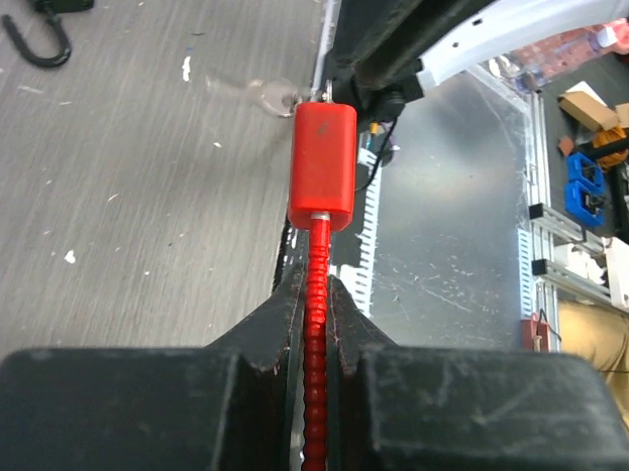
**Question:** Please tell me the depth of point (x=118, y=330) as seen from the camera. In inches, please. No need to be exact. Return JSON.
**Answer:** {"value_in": 14}

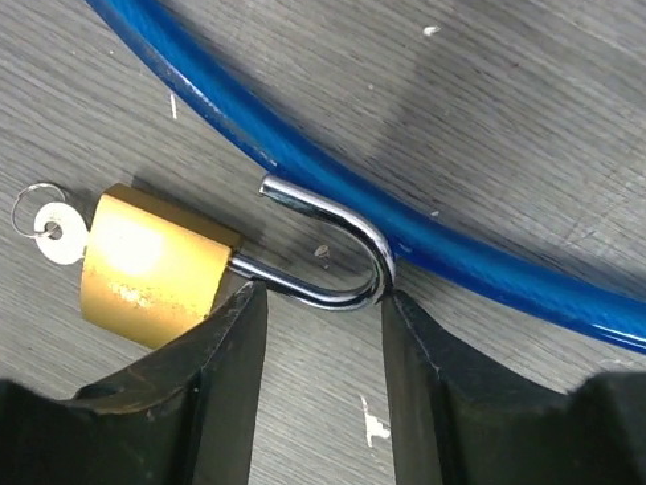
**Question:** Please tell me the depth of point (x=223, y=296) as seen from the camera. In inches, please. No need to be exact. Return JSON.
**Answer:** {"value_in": 6}

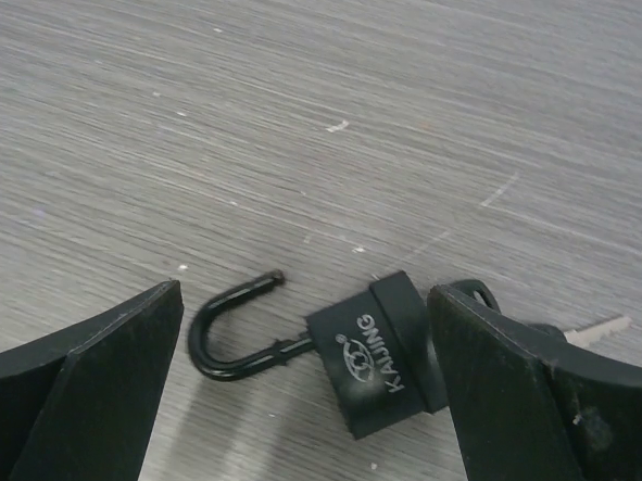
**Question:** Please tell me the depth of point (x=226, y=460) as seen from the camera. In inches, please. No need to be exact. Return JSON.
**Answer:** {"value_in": 7}

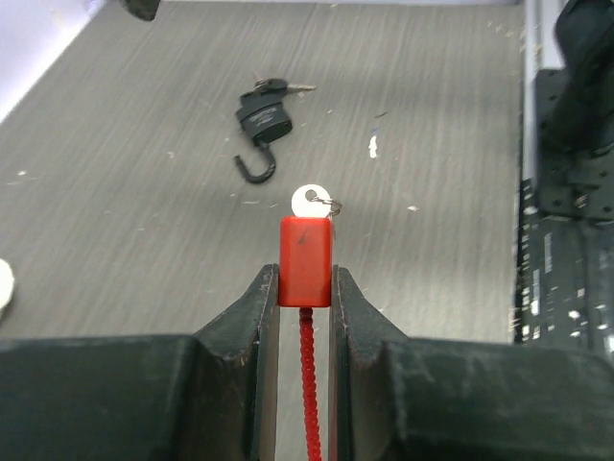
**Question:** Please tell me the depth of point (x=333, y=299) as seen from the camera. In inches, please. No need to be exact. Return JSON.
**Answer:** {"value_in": 4}

